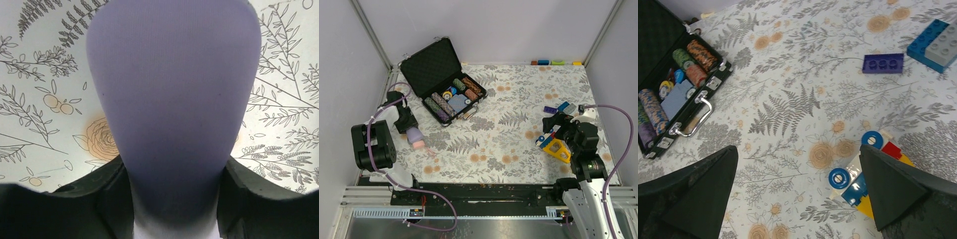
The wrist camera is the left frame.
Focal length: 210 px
[INFO] farther of the lilac sleeve at (174, 100) and the spot at (294, 182): The spot at (294, 182).
[INFO] viewer distance to the spot at (207, 211): 5 inches.
[INFO] the spot at (82, 71) or the spot at (126, 57) farther away: The spot at (82, 71).
[INFO] the spot at (173, 228) distance from the spot at (98, 27): 4 inches.
[INFO] excess range of the spot at (173, 228) relative to the spot at (98, 27): 2 inches.
